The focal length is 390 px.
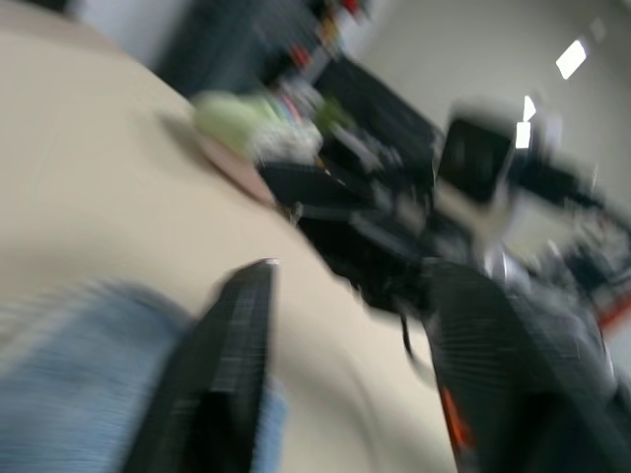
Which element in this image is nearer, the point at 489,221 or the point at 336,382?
the point at 489,221

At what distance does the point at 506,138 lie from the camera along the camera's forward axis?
0.177 m

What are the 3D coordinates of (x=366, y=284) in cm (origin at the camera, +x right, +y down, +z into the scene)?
(2.4, 2.2, 18.2)

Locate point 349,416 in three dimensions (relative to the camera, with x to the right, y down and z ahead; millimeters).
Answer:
(24, 125, 271)

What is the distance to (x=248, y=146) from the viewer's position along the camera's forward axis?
0.445m

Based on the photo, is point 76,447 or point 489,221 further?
point 489,221

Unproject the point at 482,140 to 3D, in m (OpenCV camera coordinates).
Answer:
(0.081, -0.047, 0.186)

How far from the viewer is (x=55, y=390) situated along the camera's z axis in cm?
14.7

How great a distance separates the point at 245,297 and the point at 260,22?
1.093 meters

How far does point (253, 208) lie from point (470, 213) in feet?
1.012

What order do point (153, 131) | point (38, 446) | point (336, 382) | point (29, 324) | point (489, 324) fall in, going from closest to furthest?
point (489, 324) < point (38, 446) < point (29, 324) < point (336, 382) < point (153, 131)

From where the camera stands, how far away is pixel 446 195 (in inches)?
7.87

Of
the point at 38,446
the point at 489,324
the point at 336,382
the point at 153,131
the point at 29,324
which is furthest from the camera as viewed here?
the point at 153,131

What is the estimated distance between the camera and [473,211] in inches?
7.62

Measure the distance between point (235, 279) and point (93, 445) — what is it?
4.13 inches

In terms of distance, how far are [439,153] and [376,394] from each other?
0.668 ft

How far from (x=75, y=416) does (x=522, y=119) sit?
22.3 cm

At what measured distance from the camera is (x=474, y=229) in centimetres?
19.6

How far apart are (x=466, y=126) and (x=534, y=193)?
46mm

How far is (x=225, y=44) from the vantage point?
38.41 inches

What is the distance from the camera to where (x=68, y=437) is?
13.8 cm

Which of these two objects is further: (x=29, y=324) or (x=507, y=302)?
(x=29, y=324)

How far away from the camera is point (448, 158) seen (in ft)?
0.657
